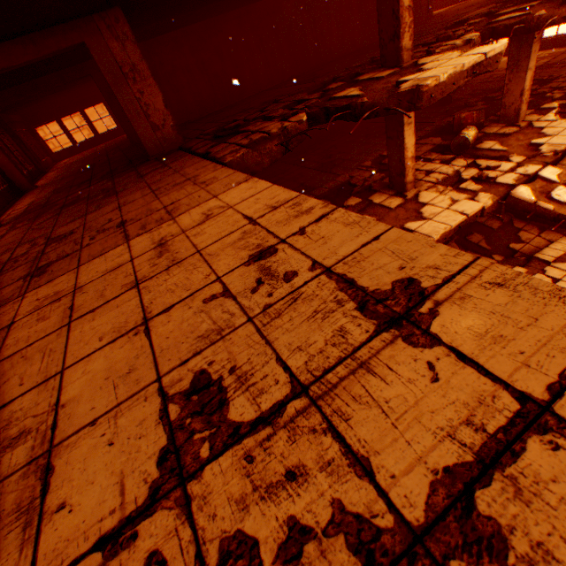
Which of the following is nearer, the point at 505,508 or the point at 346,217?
the point at 505,508

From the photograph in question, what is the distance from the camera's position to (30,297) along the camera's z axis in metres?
2.80

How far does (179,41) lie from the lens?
33.3ft

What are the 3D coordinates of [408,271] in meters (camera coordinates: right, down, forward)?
(0.67, -0.06, 1.51)

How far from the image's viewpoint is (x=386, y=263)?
160cm

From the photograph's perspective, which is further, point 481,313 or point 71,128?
point 71,128

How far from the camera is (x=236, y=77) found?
11.5m

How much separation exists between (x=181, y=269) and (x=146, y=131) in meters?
6.14

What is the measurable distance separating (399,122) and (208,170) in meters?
5.20

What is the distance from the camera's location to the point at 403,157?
292 inches

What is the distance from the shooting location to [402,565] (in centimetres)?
73

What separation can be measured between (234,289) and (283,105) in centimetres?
653

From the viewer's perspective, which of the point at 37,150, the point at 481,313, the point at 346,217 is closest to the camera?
the point at 481,313

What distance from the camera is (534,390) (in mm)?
929

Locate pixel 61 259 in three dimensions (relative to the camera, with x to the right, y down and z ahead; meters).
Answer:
(-2.65, -0.28, 3.39)

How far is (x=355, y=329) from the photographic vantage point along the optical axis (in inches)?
52.3

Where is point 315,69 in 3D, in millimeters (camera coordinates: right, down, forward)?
(1436, -9498, 12586)

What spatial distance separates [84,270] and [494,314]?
3.41 meters

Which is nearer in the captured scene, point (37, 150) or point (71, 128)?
point (37, 150)

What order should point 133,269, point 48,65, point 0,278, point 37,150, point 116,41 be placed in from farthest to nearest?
point 37,150
point 48,65
point 116,41
point 0,278
point 133,269

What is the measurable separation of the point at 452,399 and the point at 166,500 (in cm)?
107

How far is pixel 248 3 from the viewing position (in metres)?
10.0

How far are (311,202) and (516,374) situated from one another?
75.7 inches
